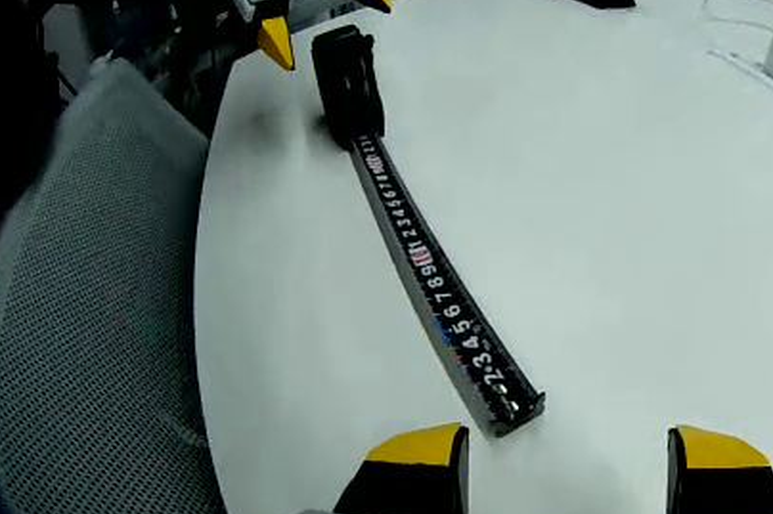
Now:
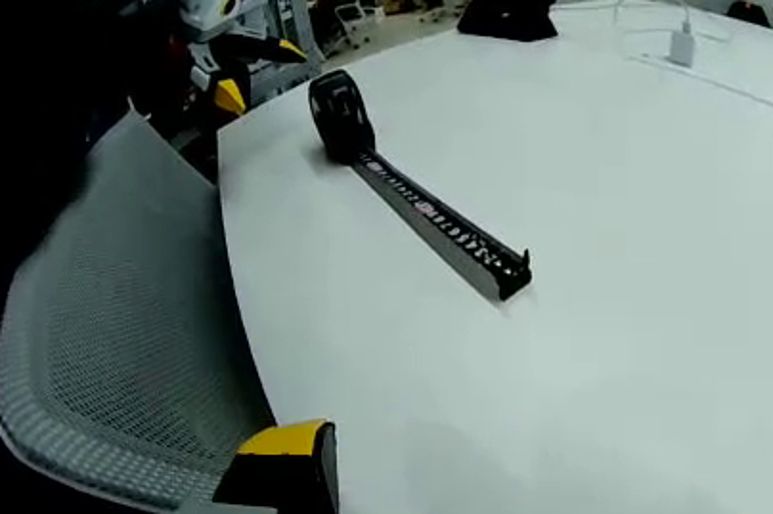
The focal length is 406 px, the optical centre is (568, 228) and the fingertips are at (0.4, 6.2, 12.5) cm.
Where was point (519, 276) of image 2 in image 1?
[520, 404]
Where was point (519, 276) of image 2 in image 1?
[520, 404]
